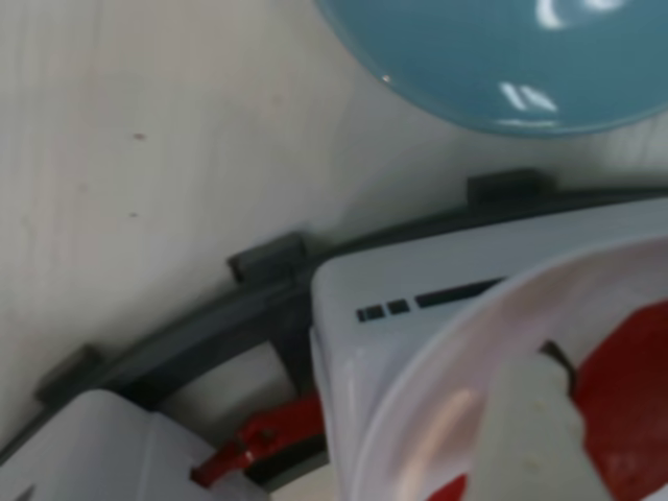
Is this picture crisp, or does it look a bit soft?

It looks a bit soft and blurry, especially in the parts close to the camera.

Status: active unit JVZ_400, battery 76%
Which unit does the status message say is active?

JVZ_400

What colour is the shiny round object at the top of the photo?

It is a muted blue.

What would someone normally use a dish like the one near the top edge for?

A dish like that is normally used for holding or serving food.

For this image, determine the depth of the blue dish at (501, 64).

approx. 200 mm

